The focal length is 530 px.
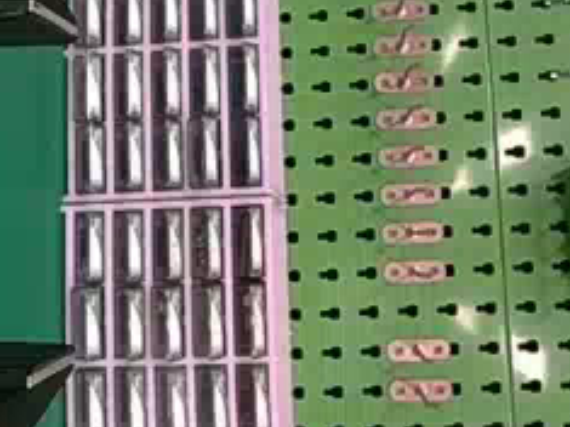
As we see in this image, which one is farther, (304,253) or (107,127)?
(304,253)

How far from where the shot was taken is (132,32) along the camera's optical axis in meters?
0.564

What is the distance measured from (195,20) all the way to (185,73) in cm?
6.2

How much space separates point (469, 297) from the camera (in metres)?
0.661

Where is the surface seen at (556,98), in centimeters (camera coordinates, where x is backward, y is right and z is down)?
(-66.0, 35.5, -15.1)

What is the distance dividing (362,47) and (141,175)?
0.349 m

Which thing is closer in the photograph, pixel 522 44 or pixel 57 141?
pixel 57 141

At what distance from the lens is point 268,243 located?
0.542 metres

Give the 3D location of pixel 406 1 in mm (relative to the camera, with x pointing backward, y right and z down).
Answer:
(-687, 164, -286)

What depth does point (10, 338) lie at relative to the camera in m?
0.478

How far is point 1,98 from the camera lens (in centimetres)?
47.1

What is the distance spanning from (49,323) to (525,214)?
1.859 ft

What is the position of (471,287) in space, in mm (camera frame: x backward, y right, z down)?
(-661, 239, 94)

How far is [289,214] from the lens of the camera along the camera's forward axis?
0.692 meters

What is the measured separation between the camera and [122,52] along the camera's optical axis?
568 millimetres

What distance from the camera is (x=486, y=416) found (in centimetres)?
65.1

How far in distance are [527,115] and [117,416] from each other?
0.601m

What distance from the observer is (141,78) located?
0.563 m

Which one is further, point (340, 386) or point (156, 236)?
point (340, 386)

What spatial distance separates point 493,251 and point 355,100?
26.5 centimetres

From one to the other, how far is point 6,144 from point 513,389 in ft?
2.066
